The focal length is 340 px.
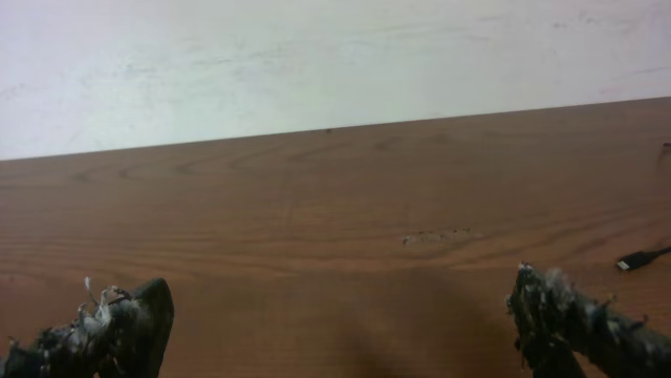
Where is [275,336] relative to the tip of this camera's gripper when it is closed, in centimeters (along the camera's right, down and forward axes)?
(-4.6, 8.6, 18.0)

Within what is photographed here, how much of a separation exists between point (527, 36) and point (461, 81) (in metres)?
0.111

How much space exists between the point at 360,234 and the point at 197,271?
173mm

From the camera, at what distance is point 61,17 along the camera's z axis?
548 mm

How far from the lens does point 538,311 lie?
3.27 inches

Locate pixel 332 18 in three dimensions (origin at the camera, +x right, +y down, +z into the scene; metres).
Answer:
(0.001, -0.259, 0.518)

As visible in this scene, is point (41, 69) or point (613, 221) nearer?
point (613, 221)

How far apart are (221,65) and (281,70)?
101mm

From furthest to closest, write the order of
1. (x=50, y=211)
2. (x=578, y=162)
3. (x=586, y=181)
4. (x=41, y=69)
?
(x=41, y=69), (x=50, y=211), (x=578, y=162), (x=586, y=181)

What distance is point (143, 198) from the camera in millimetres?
490

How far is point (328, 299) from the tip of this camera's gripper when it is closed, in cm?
21.3

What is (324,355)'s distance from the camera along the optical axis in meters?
0.256

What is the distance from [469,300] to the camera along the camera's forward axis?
278 mm

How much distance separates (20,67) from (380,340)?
753 mm

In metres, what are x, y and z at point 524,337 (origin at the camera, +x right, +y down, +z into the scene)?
(0.051, 0.040, 0.090)

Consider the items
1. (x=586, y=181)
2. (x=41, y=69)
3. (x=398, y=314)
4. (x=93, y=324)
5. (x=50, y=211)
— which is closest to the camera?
(x=93, y=324)

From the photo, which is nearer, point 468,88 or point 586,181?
point 586,181

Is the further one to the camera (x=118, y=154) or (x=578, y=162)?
(x=118, y=154)

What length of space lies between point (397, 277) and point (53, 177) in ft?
2.058

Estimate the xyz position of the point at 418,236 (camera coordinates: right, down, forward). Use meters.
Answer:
(0.089, 0.050, 0.350)

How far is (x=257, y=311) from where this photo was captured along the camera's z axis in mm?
298

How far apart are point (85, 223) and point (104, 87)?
0.913 ft

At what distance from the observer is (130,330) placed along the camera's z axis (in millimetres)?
77

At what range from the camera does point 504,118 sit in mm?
554

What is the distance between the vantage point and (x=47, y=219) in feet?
1.569

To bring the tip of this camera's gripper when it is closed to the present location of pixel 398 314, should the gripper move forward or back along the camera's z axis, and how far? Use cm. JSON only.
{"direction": "forward", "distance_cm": 18.2}

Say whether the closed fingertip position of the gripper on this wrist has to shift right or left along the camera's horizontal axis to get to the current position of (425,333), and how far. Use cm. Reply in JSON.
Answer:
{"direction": "right", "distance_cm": 7.1}
